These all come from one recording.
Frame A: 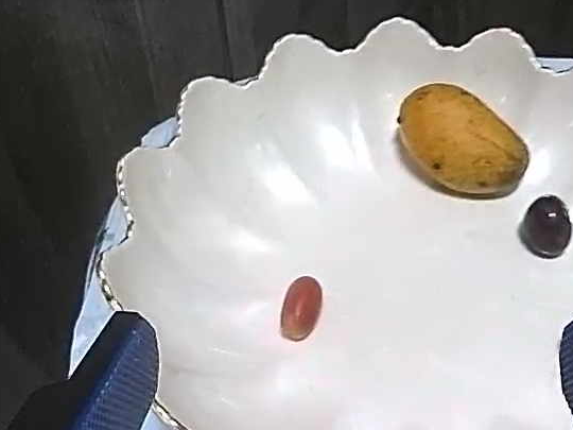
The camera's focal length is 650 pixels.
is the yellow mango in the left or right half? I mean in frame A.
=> Right.
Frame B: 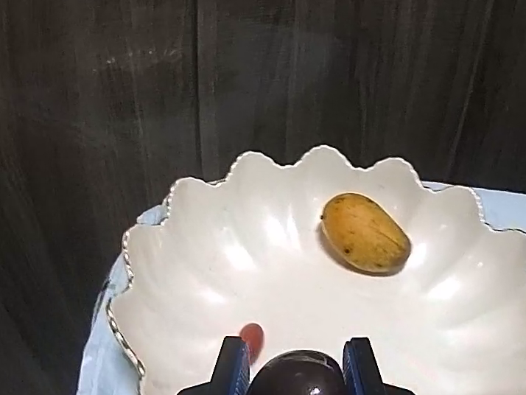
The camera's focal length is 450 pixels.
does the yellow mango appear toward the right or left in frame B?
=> Right.
